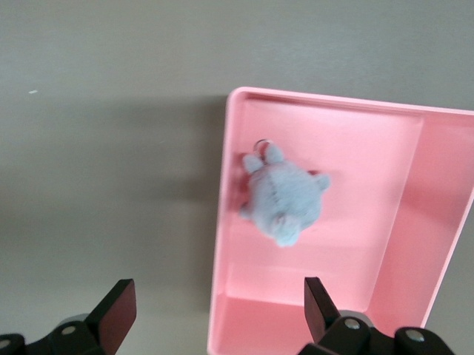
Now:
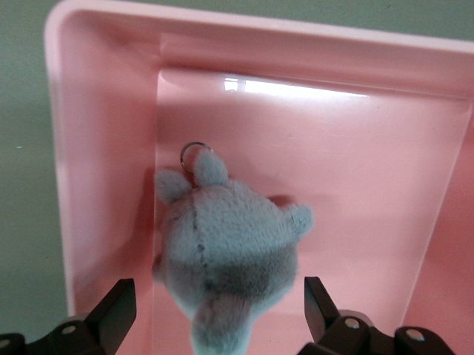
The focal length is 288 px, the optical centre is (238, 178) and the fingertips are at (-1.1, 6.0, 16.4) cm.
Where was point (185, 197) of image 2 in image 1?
[262, 169]
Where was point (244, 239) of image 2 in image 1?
[295, 189]
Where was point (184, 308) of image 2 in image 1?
[264, 222]
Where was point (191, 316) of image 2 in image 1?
[269, 223]
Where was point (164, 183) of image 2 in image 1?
[249, 162]
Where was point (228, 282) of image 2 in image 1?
[288, 209]
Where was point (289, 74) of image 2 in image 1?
[317, 103]
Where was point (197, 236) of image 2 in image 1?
[272, 187]
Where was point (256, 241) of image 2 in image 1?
[301, 190]
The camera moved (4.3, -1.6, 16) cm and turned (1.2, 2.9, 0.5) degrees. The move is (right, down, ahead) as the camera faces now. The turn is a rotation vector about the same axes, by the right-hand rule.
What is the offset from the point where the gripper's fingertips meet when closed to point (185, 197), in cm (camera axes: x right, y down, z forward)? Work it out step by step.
Same point in image 1: (262, 169)
Lens distortion: small
Without the rotation = (262, 169) rotated by (-1.2, -2.9, -0.5) degrees = (247, 175)
Disparity in x = 247 - 185 = 62 px
Pixels from centre = 247 - 238 = 9 px
Depth = (focal length × move right - pixels from centre × move ahead) / disparity = (288 × 4.3 - 9 × 16) / 62 = (1238.4 - 144) / 62 = 1094.4 / 62 = 17.7 cm
Right of the camera = (x - centre x) × depth / focal length = (185 - 238) × 17.7 / 288 = -3.3 cm
Down from the camera = (y - centre y) × depth / focal length = (197 - 178) × 17.7 / 288 = 1.2 cm
From the fingertips = (right, down, depth) - fingertips = (-3.3, 1.2, 17.7) - (-1.1, 6.0, 16.4) = (-2.2, -4.8, 1.3) cm
If I closed now, would that point be between the fingertips? no
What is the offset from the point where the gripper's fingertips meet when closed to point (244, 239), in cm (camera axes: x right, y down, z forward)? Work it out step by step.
Same point in image 1: (295, 189)
Lens distortion: small
Without the rotation = (295, 189) rotated by (-1.2, -2.9, -0.5) degrees = (280, 194)
Disparity in y = 194 - 239 = -45 px
Pixels from centre = 194 - 178 = 16 px
Depth = (focal length × move down - pixels from centre × move ahead) / disparity = (288 × (-1.6) - 16 × 16) / (-45) = (-460.8 - 256) / (-45) = -716.8 / (-45) = 15.9 cm
Right of the camera = (x - centre x) × depth / focal length = (244 - 238) × 15.9 / 288 = 0.3 cm
Down from the camera = (y - centre y) × depth / focal length = (239 - 178) × 15.9 / 288 = 3.4 cm
From the fingertips = (right, down, depth) - fingertips = (0.3, 3.4, 15.9) - (-1.1, 6.0, 16.4) = (1.4, -2.6, -0.5) cm
If I closed now, would that point be between the fingertips? no
